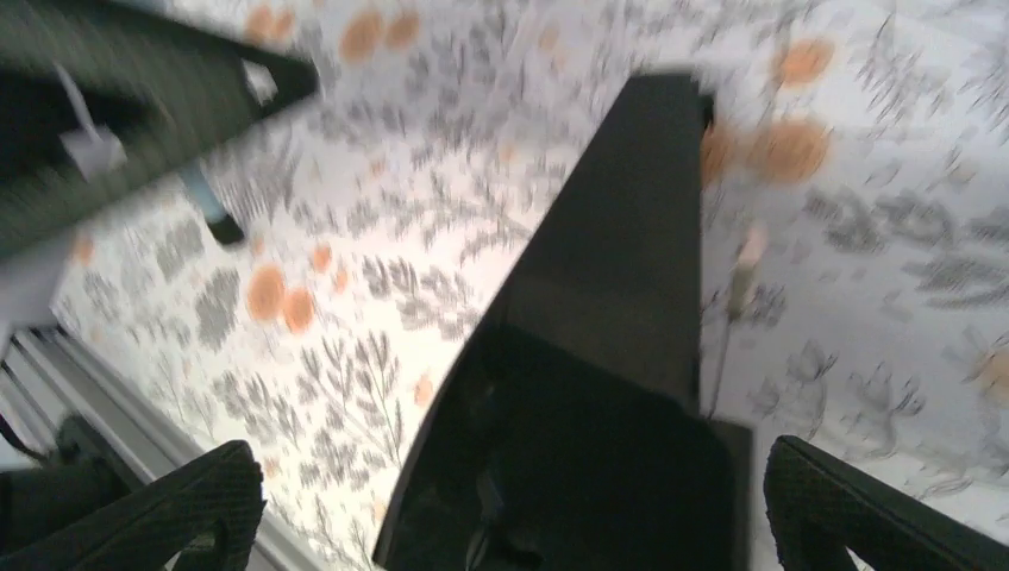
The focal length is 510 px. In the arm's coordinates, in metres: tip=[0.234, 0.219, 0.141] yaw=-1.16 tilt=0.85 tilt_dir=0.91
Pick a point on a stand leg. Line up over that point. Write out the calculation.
Stand leg: at (221, 225)
Going straight down, the gripper lands at: (678, 451)
Error right in the picture ≈ -0.303 m
Error up in the picture ≈ 0.153 m
Picture right, in the arm's axes = (cos(yaw), sin(yaw)) = (cos(-1.16), sin(-1.16)) = (0.399, -0.917)
Picture up, in the arm's axes = (-sin(yaw), cos(yaw)) = (0.917, 0.399)
Move = error right · picture right + error up · picture up = -0.303 · (0.399, -0.917) + 0.153 · (0.917, 0.399) = (0.019, 0.339) m
New position = tip + move = (0.234, 0.219) + (0.019, 0.339) = (0.253, 0.558) m
Length of the move = √(0.019² + 0.339²) = 0.340 m
Lined up already (within 0.02 m)? 0.340 ≥ 0.02, so no
